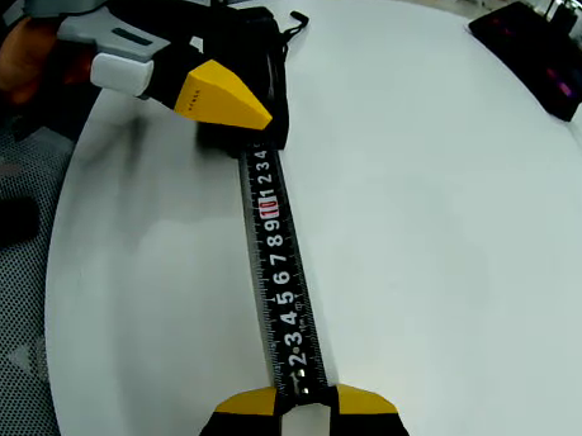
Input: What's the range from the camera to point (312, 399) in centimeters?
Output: 9.4 centimeters.
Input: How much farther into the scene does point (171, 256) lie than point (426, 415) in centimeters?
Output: 4.7 centimeters.
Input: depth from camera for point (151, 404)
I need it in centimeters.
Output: 11.0 centimeters.
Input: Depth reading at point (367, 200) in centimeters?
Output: 15.8 centimeters.
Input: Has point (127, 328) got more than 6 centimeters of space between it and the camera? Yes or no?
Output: Yes.
